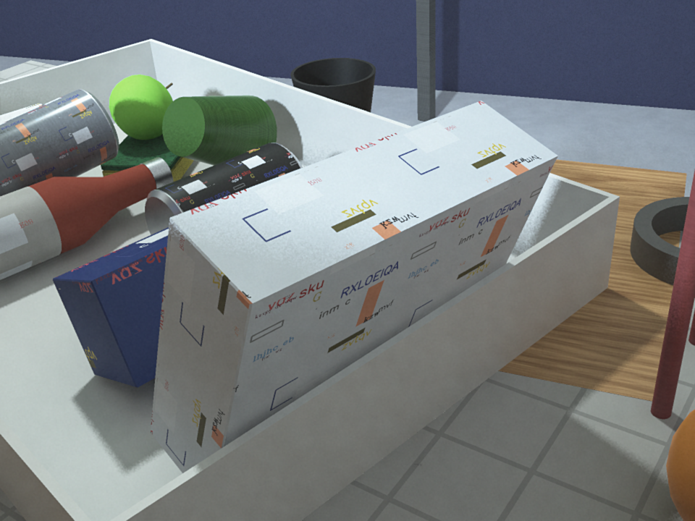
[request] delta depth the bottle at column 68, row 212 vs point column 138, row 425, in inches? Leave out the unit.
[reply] 6.0
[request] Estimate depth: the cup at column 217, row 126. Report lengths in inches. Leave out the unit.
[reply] 28.2
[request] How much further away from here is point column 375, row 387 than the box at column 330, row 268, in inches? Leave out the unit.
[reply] 3.7
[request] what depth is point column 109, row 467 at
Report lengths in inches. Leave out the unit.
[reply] 18.6
